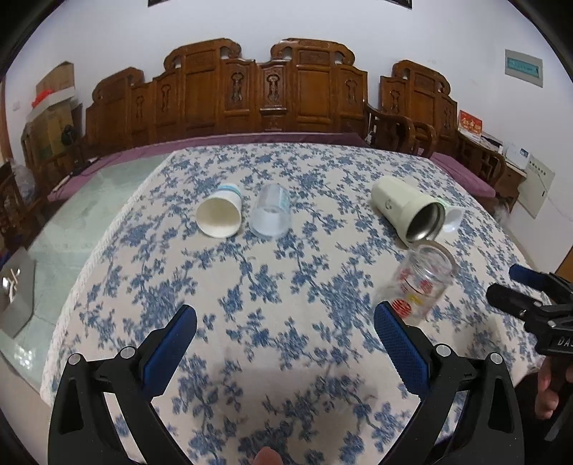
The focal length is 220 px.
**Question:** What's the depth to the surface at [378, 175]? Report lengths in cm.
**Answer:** 53.8 centimetres

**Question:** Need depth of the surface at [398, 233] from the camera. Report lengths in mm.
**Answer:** 322 millimetres

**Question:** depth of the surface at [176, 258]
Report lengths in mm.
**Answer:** 298 millimetres

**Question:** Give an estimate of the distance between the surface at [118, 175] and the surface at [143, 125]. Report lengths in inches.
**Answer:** 35.8 inches

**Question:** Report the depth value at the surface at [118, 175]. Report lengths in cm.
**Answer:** 56.4 centimetres

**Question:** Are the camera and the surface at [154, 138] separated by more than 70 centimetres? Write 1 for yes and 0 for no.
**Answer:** 1

